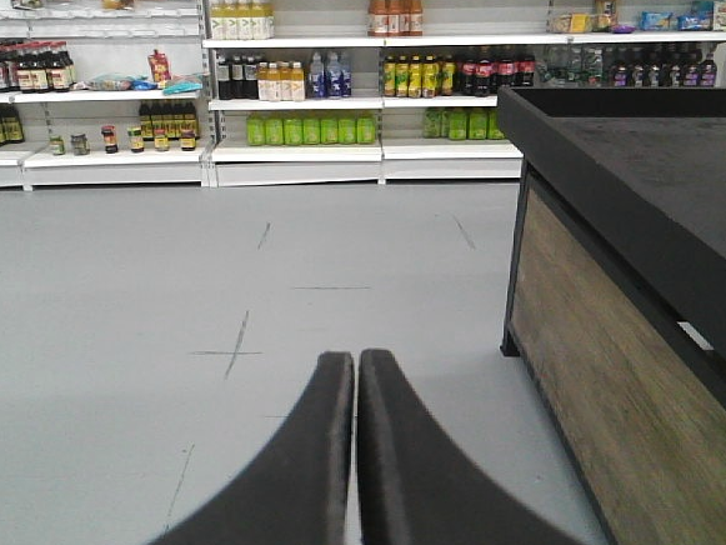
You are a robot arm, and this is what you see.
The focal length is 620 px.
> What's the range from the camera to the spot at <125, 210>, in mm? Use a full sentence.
The spot at <125, 210> is at a depth of 2853 millimetres.
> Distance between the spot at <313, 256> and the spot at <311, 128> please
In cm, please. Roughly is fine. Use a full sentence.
The actual distance between the spot at <313, 256> and the spot at <311, 128> is close to 111 centimetres.
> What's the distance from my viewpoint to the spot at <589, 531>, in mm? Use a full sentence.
In camera coordinates, the spot at <589, 531> has a depth of 1250 millimetres.
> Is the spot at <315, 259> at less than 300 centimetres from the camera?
Yes
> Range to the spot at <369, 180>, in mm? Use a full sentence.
The camera is separated from the spot at <369, 180> by 3207 millimetres.
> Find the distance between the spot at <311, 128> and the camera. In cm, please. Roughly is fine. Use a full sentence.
Along the camera's viewing axis, the spot at <311, 128> is 324 centimetres out.
